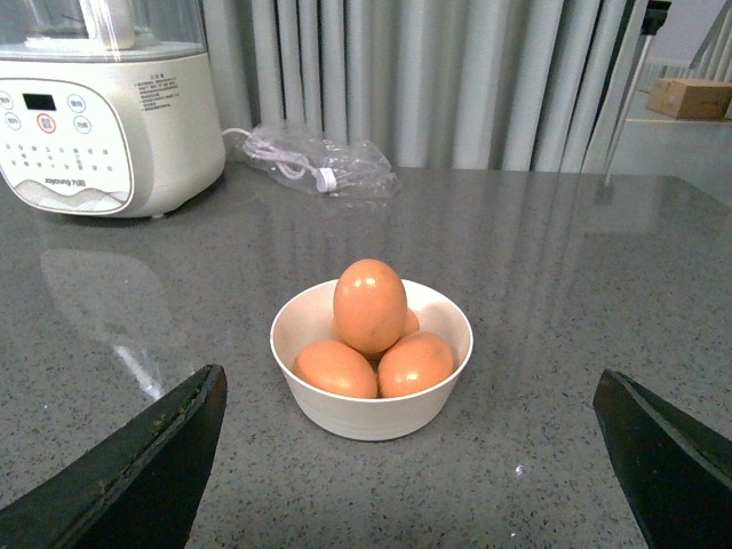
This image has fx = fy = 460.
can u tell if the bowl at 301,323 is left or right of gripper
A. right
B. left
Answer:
B. left
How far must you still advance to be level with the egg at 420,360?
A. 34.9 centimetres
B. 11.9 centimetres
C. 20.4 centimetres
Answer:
B. 11.9 centimetres
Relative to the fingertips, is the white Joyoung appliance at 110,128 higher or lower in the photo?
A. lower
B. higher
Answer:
B. higher
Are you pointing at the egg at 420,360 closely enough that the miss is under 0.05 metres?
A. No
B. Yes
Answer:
A. No
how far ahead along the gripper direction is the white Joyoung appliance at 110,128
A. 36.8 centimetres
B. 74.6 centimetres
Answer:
A. 36.8 centimetres
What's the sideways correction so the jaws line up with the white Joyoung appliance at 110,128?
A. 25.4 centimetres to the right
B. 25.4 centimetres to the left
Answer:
B. 25.4 centimetres to the left
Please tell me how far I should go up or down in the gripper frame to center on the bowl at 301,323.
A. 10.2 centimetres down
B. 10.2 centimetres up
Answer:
A. 10.2 centimetres down
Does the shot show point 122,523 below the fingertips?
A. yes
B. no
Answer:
A. yes
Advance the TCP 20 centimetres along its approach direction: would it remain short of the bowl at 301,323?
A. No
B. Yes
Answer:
A. No
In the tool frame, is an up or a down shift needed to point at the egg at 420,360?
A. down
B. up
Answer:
A. down
